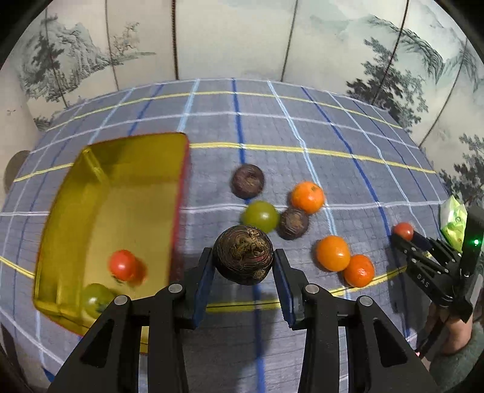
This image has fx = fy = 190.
First claim: the green tomato at (x=259, y=214) is closer to the camera than the dark wrinkled fruit at (x=242, y=250). Second claim: the dark wrinkled fruit at (x=242, y=250) is closer to the camera than the green tomato at (x=259, y=214). Which should be rejected, the second claim or the first claim?
(1) the second claim
(2) the first claim
Answer: (2)
With a depth crop keeping only points farther than some threshold, which of the green tomato at (x=259, y=214) or the dark wrinkled fruit at (x=242, y=250) could be kept while the other is removed?
(1) the dark wrinkled fruit
(2) the green tomato
Answer: (2)
If the image were rotated 180 degrees in its own plane, which side of the small red tomato at (x=123, y=264) would the green tomato at (x=259, y=214) be on, right or left?
(1) right
(2) left
Answer: (2)
Turning the picture a quarter turn counterclockwise, is the green tomato at (x=259, y=214) then below or above the small red tomato at (x=123, y=264)?
(1) below
(2) above
Answer: (2)
